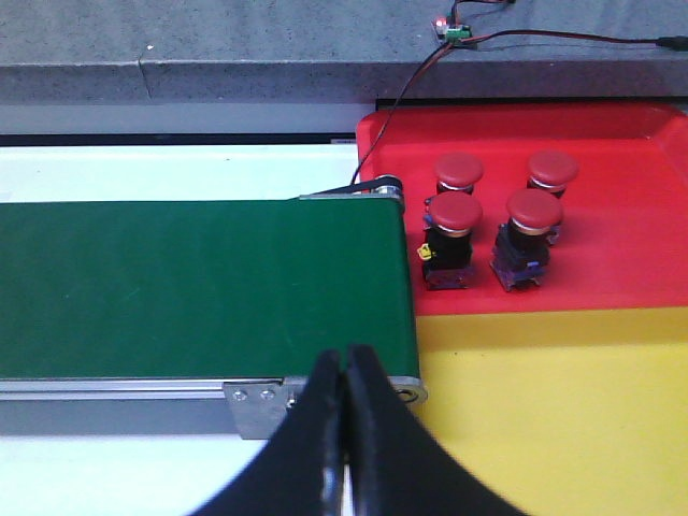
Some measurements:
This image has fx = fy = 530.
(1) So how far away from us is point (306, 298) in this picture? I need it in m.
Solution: 0.336 meters
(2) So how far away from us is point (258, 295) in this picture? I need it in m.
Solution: 0.338 meters
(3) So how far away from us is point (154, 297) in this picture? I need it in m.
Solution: 0.339 meters
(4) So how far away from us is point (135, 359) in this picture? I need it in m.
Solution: 0.307 meters
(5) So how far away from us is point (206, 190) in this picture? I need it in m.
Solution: 0.511 meters
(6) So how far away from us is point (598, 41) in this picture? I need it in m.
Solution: 0.499 meters
